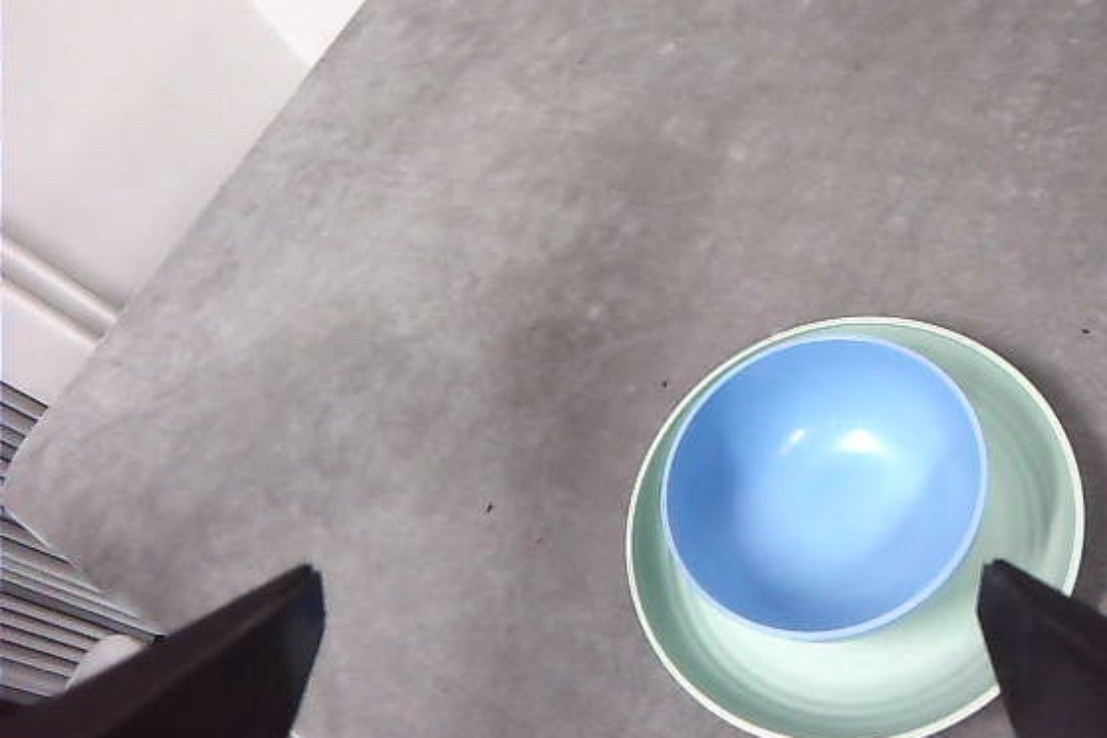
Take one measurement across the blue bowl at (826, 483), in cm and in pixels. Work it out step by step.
True span ≈ 13.7 cm
Edges: (711, 600), (939, 371)
Span in pixels = sqrt((939 - 711)^2 + (600 - 371)^2) = 323 px
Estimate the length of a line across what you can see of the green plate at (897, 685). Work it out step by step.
True span ≈ 20.0 cm
Edges: (719, 714), (981, 346)
Span in pixels = sqrt((981 - 719)^2 + (714 - 346)^2) = 452 px
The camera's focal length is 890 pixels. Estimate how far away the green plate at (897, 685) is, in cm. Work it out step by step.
Distance = focal length * true span / span in pixels = 890 * 20.0 / 452 = 39.4 cm
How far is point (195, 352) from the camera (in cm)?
72.2
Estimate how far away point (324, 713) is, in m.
0.49
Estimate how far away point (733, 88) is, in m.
0.61
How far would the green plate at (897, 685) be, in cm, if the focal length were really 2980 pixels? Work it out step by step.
Distance = focal length * true span / span in pixels = 2980 * 20.0 / 452 = 131.9 cm
